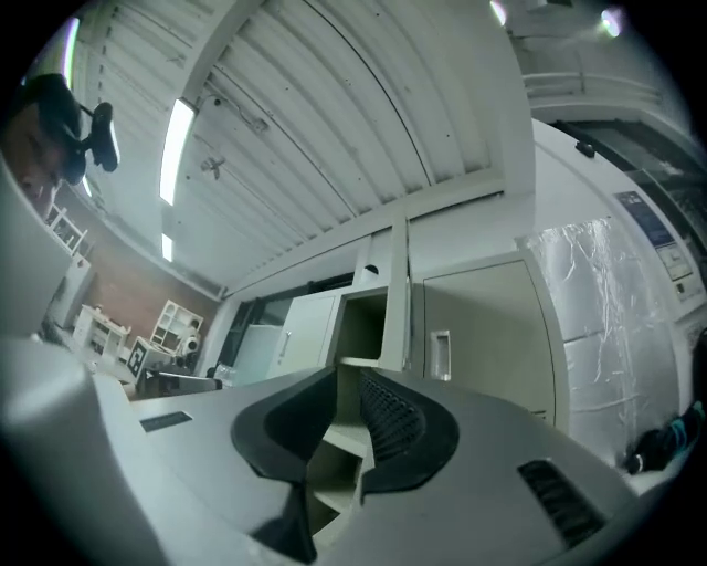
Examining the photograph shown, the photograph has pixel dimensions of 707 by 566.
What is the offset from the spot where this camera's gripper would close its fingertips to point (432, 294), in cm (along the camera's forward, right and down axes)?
(30.0, 21.7, -2.9)

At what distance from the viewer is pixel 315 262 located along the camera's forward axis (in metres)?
1.868

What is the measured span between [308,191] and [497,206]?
1.552 m

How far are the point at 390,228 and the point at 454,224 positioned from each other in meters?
0.548

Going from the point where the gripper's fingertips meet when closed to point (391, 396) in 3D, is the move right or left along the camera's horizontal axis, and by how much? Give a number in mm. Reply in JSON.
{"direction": "right", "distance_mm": 28}

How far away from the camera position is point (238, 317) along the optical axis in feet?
11.351

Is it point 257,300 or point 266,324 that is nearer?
point 266,324

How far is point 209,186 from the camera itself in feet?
4.548

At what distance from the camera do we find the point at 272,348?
2.087m

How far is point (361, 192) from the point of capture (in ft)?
4.487

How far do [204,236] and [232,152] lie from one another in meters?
1.778

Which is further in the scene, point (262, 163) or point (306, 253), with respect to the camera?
point (306, 253)

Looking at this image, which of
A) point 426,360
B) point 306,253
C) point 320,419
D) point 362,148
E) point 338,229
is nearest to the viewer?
point 320,419

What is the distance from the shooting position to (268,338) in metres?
2.268

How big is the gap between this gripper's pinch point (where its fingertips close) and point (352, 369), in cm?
54.0

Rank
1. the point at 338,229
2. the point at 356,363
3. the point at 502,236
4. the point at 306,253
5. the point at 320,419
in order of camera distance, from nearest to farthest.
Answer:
1. the point at 320,419
2. the point at 356,363
3. the point at 502,236
4. the point at 338,229
5. the point at 306,253

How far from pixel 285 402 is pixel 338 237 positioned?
1.696 metres

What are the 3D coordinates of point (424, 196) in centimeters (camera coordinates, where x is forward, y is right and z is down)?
(117.8, 58.7, -71.3)

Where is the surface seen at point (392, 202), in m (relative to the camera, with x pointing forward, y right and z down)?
(1.364, 0.366, -0.730)

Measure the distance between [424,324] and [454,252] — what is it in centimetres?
79.0

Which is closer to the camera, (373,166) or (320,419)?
(320,419)

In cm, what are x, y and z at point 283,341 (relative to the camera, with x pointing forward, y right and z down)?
(68.8, -30.0, 24.6)

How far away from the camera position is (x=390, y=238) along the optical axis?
135.0 cm

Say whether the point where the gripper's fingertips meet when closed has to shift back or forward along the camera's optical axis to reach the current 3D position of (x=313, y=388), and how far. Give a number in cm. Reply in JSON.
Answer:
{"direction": "back", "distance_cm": 2.5}

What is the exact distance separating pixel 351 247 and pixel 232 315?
3.602 m

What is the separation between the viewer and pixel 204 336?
339.9 cm

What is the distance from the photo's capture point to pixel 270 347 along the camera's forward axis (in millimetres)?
2131
